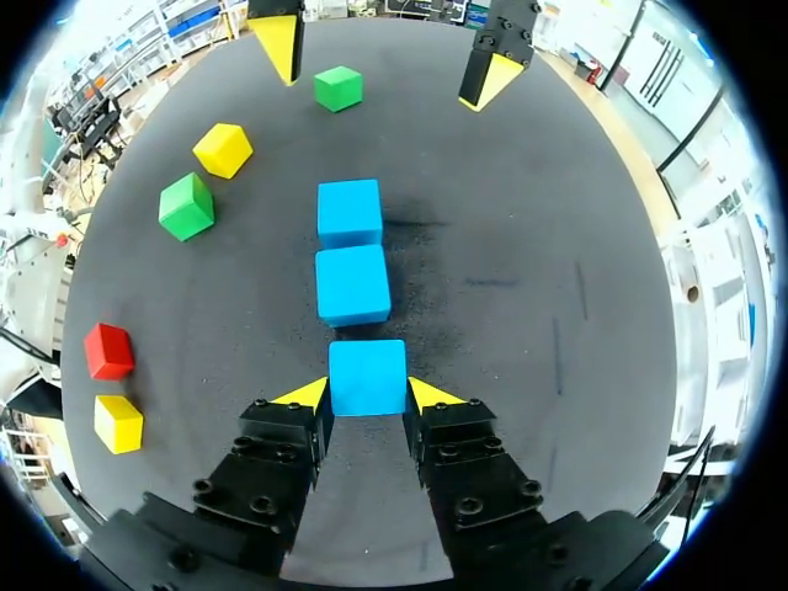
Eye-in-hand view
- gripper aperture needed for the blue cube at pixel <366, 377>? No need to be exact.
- Around 0.03 m.
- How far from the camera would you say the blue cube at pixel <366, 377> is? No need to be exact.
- Around 0.09 m.
